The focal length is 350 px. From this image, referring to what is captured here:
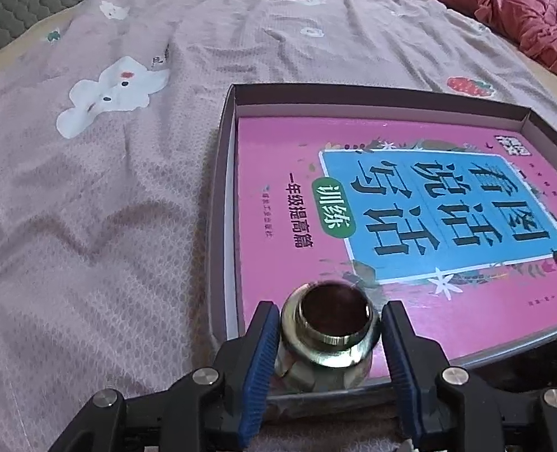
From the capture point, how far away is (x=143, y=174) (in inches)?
8.07

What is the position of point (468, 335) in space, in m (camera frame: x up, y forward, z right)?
(-0.054, 0.141, 0.090)

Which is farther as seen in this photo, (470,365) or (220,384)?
(470,365)

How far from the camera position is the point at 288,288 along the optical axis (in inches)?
6.32

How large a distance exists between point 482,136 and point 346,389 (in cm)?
27.6

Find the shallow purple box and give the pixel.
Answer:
(225, 189)

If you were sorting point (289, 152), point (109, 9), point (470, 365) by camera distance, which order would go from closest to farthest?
1. point (470, 365)
2. point (289, 152)
3. point (109, 9)

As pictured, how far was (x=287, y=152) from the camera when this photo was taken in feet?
0.770

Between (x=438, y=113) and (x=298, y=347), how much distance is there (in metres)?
0.258

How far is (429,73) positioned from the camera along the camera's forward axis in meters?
0.380

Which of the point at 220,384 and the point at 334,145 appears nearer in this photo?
the point at 220,384

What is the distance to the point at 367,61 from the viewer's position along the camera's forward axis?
14.56 inches

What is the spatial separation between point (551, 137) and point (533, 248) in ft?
0.516

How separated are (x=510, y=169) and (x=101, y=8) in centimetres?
67.1

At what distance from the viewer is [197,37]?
400mm

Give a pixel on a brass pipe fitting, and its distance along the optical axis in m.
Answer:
(326, 352), 0.106 m

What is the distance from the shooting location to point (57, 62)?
1.084 feet

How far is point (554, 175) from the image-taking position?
23.7 cm

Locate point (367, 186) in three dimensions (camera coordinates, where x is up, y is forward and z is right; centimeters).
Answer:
(2.5, 21.3, 5.6)

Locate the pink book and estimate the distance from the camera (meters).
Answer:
(393, 195), 0.208 meters
